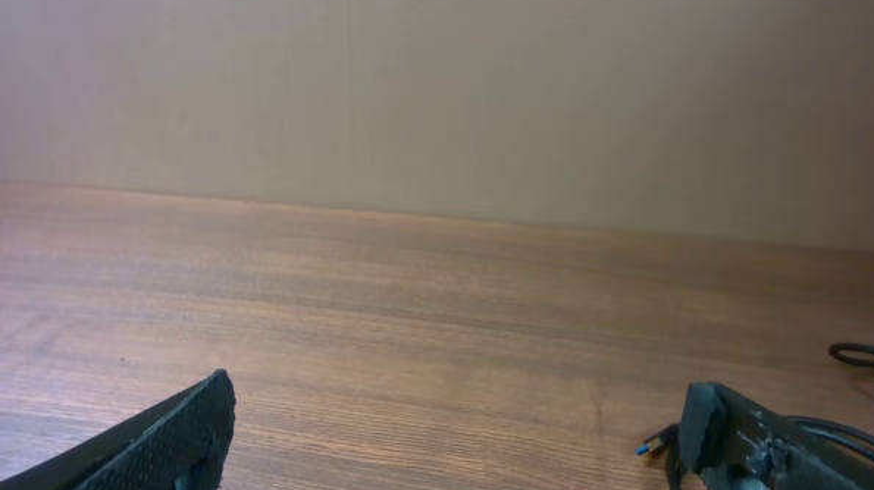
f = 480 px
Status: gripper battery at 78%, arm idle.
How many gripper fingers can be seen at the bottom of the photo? There are two gripper fingers.
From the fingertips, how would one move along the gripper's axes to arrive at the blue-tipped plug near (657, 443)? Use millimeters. Right by 126 mm, then down by 189 mm, then forward by 155 mm
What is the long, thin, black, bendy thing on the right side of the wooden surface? A cable
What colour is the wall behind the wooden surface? The wall is beige.
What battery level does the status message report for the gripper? 78%
